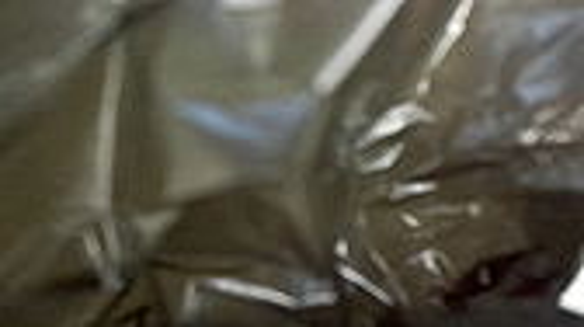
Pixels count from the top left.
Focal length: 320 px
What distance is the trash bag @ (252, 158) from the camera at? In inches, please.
Its depth is about 5 inches.
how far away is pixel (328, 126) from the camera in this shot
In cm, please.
Roughly 14 centimeters.
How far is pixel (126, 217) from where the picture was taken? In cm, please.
It's 14 centimeters away.
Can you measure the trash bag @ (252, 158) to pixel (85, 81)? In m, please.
Around 0.08 meters.
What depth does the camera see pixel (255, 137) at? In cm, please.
Somewhere near 14 centimeters.
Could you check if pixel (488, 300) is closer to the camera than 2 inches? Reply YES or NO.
NO.
